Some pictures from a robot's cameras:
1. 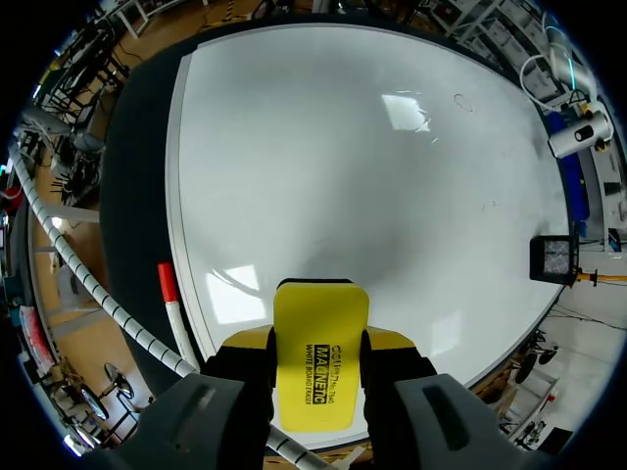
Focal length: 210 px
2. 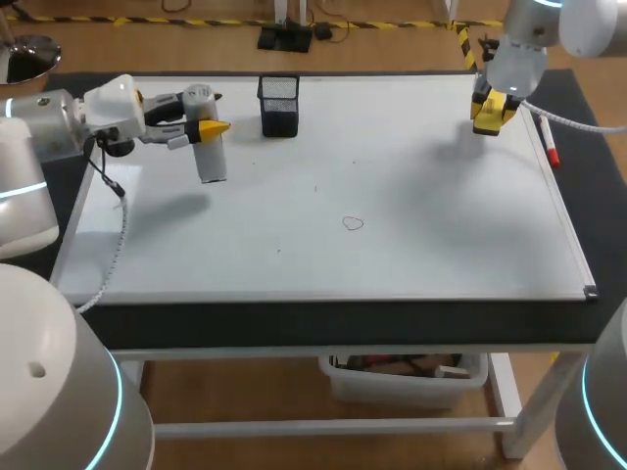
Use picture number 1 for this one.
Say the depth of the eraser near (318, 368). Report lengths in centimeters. 9.1 cm
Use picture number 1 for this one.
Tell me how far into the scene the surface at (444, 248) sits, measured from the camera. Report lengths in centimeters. 18.7 cm
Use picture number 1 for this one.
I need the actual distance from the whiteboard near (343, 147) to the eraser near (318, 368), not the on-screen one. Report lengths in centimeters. 17.5 cm
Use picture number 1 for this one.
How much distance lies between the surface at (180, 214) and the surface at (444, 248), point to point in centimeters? 26.2 cm
